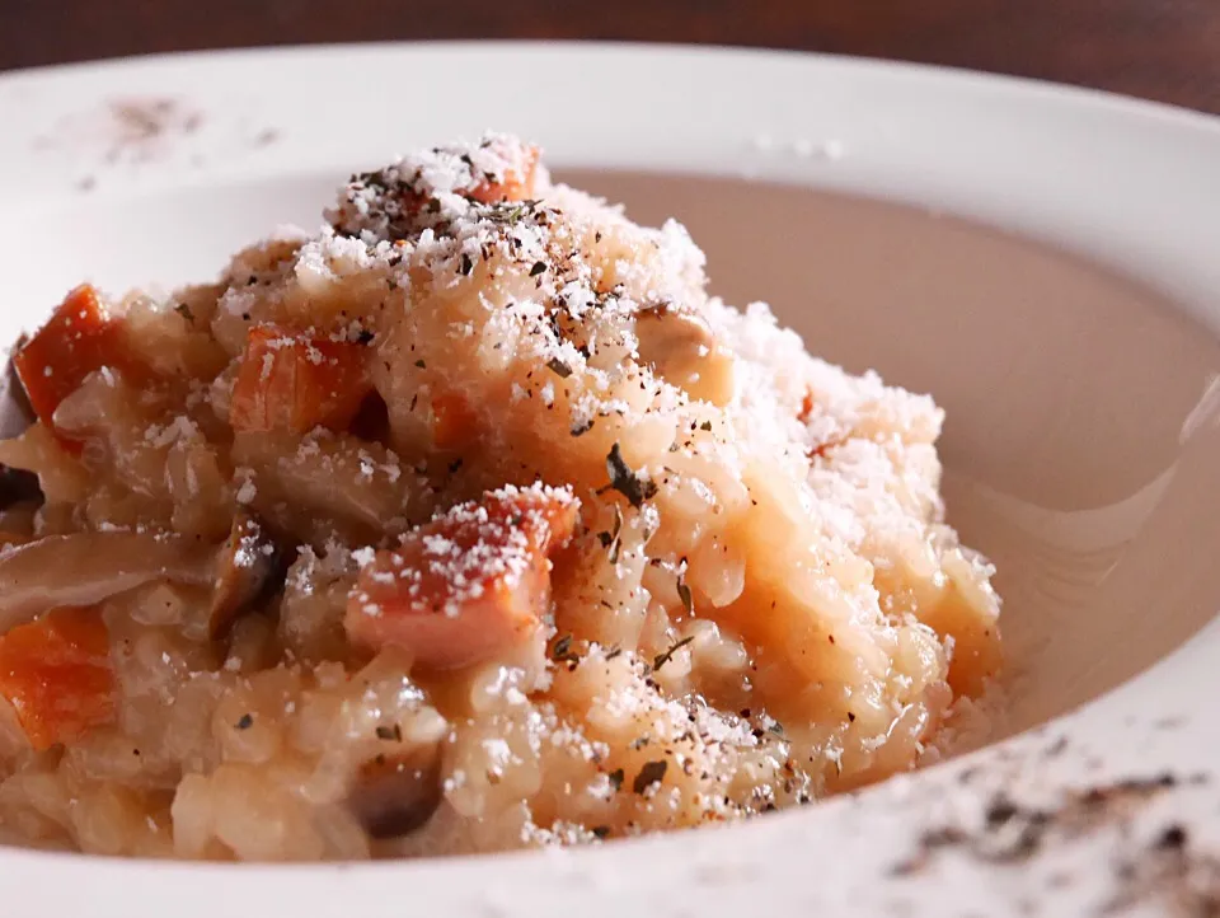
So how far away from us is the sliced mushroom at (245, 572) in this picture? Round it. Reply in plain English. -> Seen from the camera, the sliced mushroom at (245, 572) lies at a depth of 8 inches.
At what distance from the camera does the diced bacon at (465, 580) appear? Round it. Reply in plain English. -> In this image, the depth of the diced bacon at (465, 580) is roughly 7 inches.
Distance of the sliced mushroom at (245, 572) relative to the diced bacon at (465, 580)? Round it. Reply in plain English. -> The diced bacon at (465, 580) and the sliced mushroom at (245, 572) sit about 1 inch from each other.
Estimate depth: the spot at pixel (644, 401). Round it. Reply in plain English. -> From where the picture was taken, the spot at pixel (644, 401) is about 8 inches away.
What's the distance from my viewpoint to the spot at pixel (212, 506)? Round it. Reply in plain English. -> The spot at pixel (212, 506) sits 8 inches from the camera.
From where this photo was taken, how far away is the spot at pixel (688, 371)? Round it. Reply in plain English. -> The picture puts the spot at pixel (688, 371) at a depth of 8 inches.
What's the depth to the spot at pixel (329, 445)? Round it. Reply in plain English. -> In camera coordinates, the spot at pixel (329, 445) has a depth of 8 inches.
